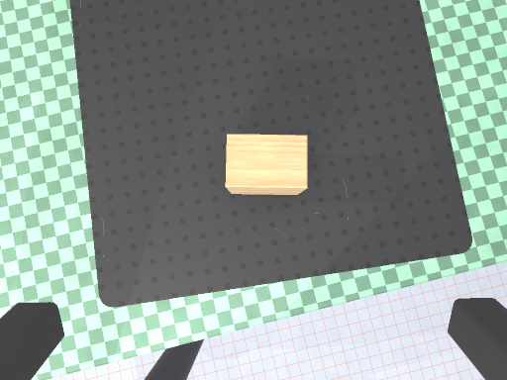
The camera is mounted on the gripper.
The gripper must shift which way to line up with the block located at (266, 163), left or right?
right
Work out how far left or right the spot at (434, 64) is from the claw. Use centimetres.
21.6 cm to the right
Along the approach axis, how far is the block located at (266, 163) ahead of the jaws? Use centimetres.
20.6 cm
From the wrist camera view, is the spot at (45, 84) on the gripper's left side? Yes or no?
yes
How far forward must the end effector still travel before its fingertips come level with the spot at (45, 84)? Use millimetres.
323 mm
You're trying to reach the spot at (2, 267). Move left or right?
left
